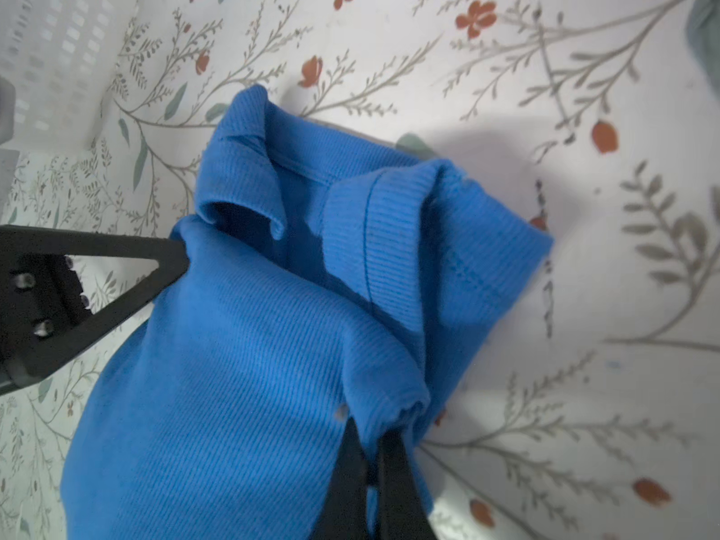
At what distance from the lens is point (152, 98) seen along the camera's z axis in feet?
0.791

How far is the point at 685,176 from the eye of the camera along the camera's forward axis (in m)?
0.076

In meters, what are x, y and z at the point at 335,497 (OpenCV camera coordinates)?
(-0.005, 0.045, 0.065)

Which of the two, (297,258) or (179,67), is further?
(179,67)

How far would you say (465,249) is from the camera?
0.307ft

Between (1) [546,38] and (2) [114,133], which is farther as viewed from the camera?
(2) [114,133]

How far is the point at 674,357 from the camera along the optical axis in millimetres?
74

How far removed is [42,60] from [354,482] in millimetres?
354

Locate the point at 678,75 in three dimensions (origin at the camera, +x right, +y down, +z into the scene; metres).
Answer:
(0.089, -0.051, 0.079)

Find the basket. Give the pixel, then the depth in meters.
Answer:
(46,51), 0.238 meters

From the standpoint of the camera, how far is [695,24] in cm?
7.8

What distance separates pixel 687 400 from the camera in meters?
0.072

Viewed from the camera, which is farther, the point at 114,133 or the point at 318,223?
the point at 114,133

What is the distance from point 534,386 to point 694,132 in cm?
7.8

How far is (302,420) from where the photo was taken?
107mm

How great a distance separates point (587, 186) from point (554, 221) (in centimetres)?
1.3

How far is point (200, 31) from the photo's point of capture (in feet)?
0.703

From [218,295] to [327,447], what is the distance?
0.248 feet
